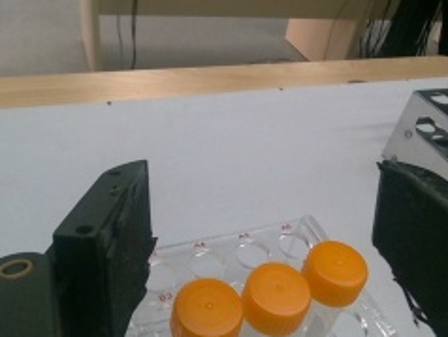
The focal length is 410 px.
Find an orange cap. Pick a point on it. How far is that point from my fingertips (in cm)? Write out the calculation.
Where the fingertips would meet: pixel (259, 207), depth ≈ 11.2 cm
Orange cap: pixel (206, 309), depth ≈ 11.7 cm
Ahead = object depth − fingertip depth = 11.7 − 11.2 = 0.5 cm
Right of the fingertips ≈ -1.5 cm
Down from the fingertips ≈ 3.0 cm
Straight-line distance = √(ahead² + right² + down²) = √(0.5² + (-1.5)² + 3.0²) = 3.4 cm
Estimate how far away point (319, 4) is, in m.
1.650
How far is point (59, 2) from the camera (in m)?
2.364
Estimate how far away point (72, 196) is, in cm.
30.6
